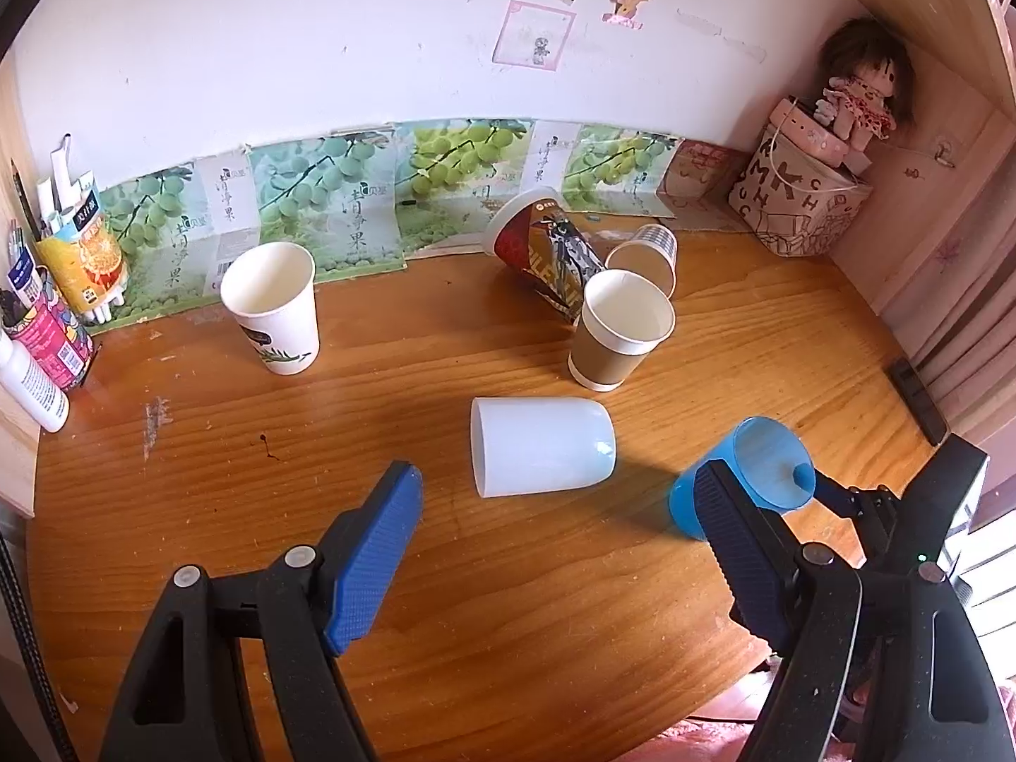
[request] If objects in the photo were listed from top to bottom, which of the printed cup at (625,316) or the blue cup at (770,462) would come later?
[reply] the blue cup
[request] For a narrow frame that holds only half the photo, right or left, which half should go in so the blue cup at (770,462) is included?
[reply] right
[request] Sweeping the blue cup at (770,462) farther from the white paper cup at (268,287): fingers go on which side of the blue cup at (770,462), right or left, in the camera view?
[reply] left
